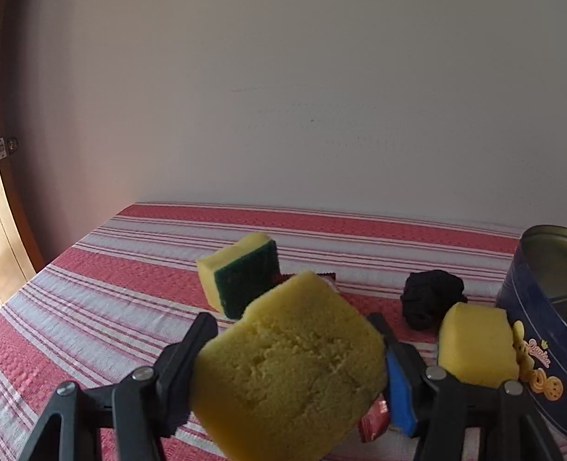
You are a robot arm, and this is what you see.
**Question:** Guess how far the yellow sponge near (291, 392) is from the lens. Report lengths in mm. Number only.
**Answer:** 81

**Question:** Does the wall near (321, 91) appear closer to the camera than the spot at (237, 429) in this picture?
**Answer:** no

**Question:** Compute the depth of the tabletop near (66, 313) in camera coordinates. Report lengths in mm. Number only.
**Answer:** 236

